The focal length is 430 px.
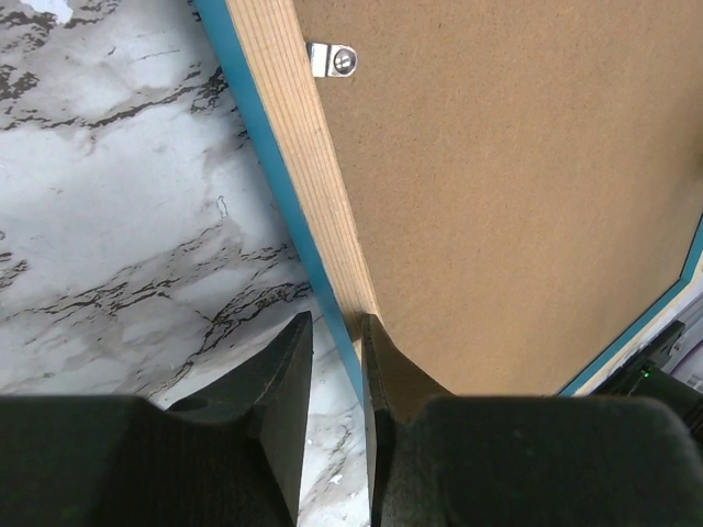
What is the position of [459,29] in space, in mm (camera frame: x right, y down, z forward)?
(32, -73, 130)

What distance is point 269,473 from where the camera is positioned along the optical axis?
78 millimetres

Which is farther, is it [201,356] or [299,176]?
[201,356]

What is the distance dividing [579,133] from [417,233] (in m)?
0.10

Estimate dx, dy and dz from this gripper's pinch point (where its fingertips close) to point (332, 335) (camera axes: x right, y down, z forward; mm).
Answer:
(-2, 7, 19)

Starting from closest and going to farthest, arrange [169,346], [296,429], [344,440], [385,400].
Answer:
[385,400] → [296,429] → [169,346] → [344,440]

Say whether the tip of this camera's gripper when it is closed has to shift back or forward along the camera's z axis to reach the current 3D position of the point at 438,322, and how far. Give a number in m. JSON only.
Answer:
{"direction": "forward", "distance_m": 0.048}

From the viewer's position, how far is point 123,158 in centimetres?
10.3

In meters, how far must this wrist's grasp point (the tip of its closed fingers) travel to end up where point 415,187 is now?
0.06

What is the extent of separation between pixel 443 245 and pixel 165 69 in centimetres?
11.4

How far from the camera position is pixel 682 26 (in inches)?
7.96

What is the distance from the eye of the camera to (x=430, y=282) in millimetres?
179

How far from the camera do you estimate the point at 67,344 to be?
115mm

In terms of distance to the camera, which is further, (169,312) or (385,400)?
(169,312)

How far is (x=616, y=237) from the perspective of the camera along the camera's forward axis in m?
0.27

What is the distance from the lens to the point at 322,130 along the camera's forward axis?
0.364ft

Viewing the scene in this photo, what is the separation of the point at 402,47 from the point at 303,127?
41mm

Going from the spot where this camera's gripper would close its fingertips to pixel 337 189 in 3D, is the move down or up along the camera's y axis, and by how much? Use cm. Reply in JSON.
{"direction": "up", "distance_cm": 4.2}

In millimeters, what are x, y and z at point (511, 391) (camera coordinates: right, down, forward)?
(104, 82, 286)

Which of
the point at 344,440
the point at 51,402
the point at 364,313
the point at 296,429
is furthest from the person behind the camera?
the point at 344,440

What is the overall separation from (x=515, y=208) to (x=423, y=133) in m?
0.07

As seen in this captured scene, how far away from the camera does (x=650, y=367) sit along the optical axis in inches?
18.51

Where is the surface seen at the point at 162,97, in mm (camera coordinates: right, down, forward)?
(-46, -41, 102)

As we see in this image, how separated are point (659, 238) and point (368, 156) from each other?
11.44 inches

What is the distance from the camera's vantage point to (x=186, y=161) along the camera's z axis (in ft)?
0.37

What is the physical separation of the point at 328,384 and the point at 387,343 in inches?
3.21

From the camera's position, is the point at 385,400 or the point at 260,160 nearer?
the point at 385,400
